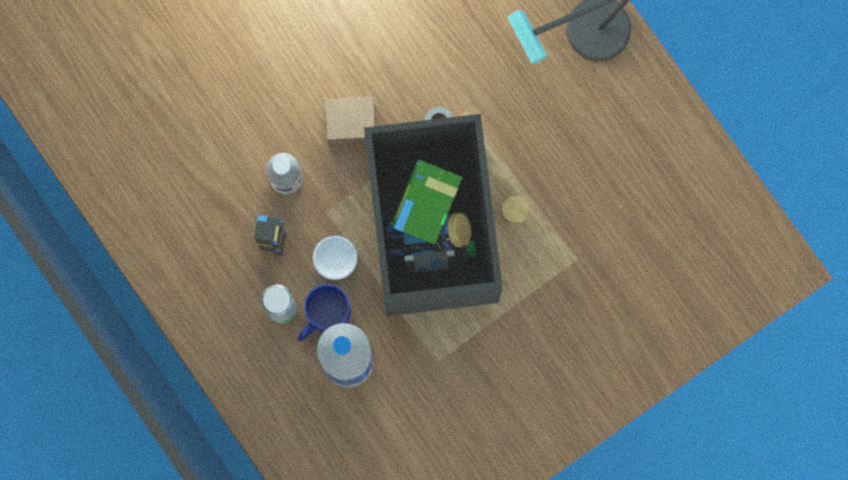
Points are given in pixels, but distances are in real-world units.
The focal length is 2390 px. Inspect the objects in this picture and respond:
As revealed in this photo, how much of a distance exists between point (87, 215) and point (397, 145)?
569 mm

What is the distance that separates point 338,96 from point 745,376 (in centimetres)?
132.2

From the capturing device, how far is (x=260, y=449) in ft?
13.743

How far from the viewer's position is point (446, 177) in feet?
13.189

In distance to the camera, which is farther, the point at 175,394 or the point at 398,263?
the point at 175,394

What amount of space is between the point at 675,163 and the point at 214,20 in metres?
0.866

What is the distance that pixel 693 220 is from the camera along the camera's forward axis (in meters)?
4.245

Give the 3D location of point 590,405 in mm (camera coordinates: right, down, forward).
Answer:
(293, 291, 4198)

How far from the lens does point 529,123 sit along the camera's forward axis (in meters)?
4.270

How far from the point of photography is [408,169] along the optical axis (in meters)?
4.256

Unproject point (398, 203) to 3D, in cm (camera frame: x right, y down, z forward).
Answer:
(-4.5, -6.5, 424.7)

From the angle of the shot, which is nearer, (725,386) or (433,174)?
(433,174)

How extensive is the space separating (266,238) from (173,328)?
0.937 ft

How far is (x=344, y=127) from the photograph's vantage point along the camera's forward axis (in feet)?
13.827

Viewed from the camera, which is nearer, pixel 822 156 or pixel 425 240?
pixel 425 240

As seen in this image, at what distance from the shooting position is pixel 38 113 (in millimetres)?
4275

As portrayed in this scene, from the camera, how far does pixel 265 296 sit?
409.2cm
